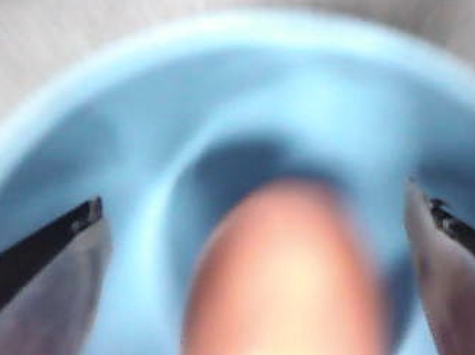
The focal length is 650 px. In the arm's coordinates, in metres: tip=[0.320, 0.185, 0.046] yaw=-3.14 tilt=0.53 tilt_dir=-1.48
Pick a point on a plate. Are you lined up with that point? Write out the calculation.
Plate: at (77, 162)
Where the gripper would land: (260, 214)
Error right in the image ~ -0.035 m
Error up in the image ~ 0.010 m
Image right, in the arm's axes = (cos(yaw), sin(yaw)) = (cos(-3.14), sin(-3.14)) = (-1.000, -0.002)
Image up, in the arm's axes = (-sin(yaw), cos(yaw)) = (0.002, -1.000)
Move = error right * image right + error up * image up = -0.035 * (-1.000, -0.002) + 0.010 * (0.002, -1.000) = (0.035, -0.010) m
Target = tip + move = (0.320, 0.185) + (0.035, -0.010) = (0.355, 0.175) m
Distance to move = sqrt(0.035**2 + (-0.010)**2) = 0.036 m
Lined up (within 0.02 m)? 0.036 >= 0.02, so no
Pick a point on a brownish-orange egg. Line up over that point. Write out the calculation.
Brownish-orange egg: at (288, 295)
Where the gripper would land: (260, 214)
Error right in the image ~ 0.006 m
Error up in the image ~ -0.014 m
Image right, in the arm's axes = (cos(yaw), sin(yaw)) = (cos(-3.14), sin(-3.14)) = (-1.000, -0.002)
Image up, in the arm's axes = (-sin(yaw), cos(yaw)) = (0.002, -1.000)
Move = error right * image right + error up * image up = 0.006 * (-1.000, -0.002) + (-0.014) * (0.002, -1.000) = (-0.006, 0.014) m
Target = tip + move = (0.320, 0.185) + (-0.006, 0.014) = (0.314, 0.199) m
Distance to move = sqrt((-0.006)**2 + 0.014**2) = 0.015 m
Lined up already (within 0.02 m)? 0.015 < 0.02, so yes
